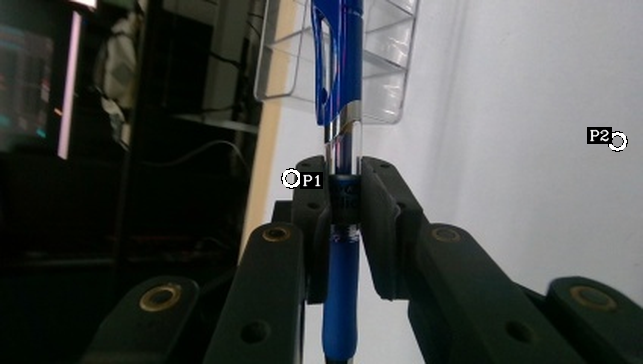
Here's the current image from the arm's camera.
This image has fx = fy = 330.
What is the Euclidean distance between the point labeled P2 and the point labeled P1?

295 mm

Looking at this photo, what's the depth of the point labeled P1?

392 mm

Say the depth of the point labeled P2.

157 mm

